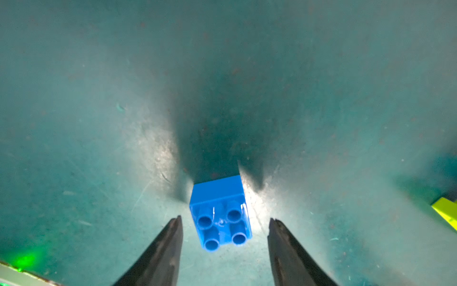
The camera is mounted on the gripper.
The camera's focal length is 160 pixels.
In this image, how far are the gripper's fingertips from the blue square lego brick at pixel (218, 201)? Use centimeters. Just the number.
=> 2.0
